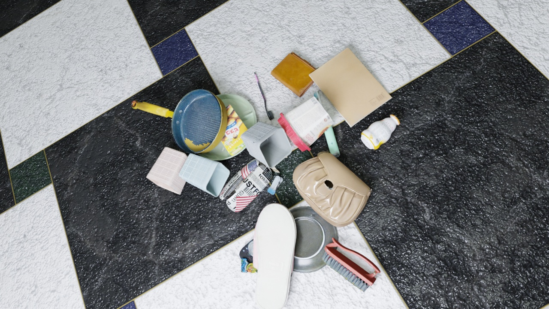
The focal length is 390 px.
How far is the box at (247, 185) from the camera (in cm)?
115.1
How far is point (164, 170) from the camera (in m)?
1.152
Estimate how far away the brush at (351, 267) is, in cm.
98.8
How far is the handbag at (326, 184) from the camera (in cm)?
105.1
